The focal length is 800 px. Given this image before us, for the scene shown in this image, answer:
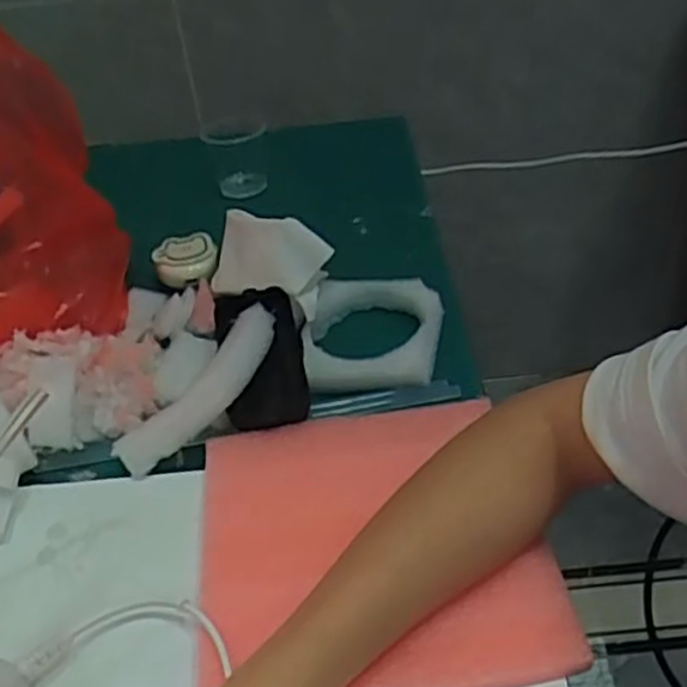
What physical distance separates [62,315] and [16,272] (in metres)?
0.04

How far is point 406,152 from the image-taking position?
2.945 ft

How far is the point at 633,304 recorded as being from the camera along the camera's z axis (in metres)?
1.33

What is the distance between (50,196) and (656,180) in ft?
2.93

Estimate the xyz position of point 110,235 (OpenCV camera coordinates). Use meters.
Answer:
(-0.162, -0.076, 0.560)

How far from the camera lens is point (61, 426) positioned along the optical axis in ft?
1.59

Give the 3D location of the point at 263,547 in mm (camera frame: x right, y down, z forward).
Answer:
(-41, 104, 410)

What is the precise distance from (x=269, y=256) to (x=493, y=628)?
297 mm

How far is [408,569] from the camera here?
34.3cm

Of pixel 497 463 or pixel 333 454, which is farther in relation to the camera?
pixel 333 454

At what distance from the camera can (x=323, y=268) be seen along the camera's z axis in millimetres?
576

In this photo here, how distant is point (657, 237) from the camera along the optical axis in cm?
122.5

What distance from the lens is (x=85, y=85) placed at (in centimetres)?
128.6

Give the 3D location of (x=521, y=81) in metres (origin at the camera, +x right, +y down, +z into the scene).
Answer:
(0.269, -0.396, 1.194)

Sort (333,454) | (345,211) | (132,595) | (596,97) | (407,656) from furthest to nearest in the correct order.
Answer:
(596,97), (345,211), (333,454), (132,595), (407,656)

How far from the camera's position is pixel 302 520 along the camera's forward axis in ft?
1.38

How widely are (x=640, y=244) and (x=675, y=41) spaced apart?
0.30m

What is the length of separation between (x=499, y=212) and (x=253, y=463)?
0.97 m

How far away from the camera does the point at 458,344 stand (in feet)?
4.55

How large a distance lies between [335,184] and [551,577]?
0.61 meters

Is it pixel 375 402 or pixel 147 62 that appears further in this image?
pixel 147 62

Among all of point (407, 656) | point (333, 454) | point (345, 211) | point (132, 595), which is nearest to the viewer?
point (407, 656)

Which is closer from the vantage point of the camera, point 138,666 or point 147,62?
point 138,666
